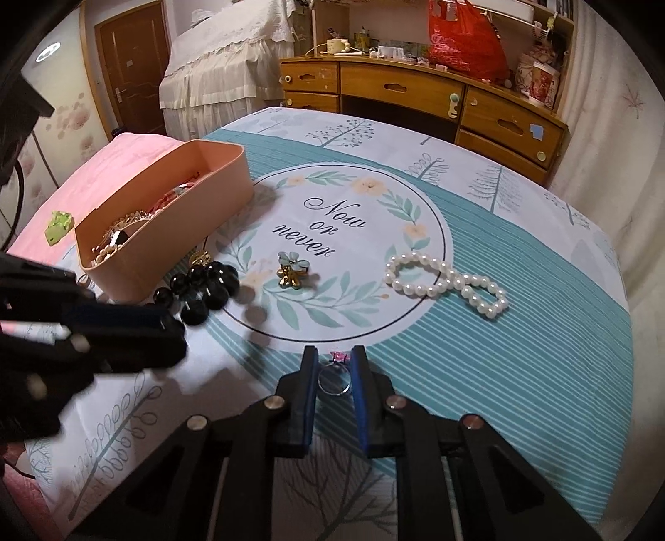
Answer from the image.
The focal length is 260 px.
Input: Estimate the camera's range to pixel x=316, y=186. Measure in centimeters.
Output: 22.4 cm
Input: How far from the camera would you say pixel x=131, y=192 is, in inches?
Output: 7.8 in
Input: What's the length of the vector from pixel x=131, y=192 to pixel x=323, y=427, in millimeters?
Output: 287 mm
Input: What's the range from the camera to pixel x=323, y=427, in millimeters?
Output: 112 mm
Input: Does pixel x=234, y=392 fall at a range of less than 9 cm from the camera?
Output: no
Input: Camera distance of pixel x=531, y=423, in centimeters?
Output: 9.9 cm
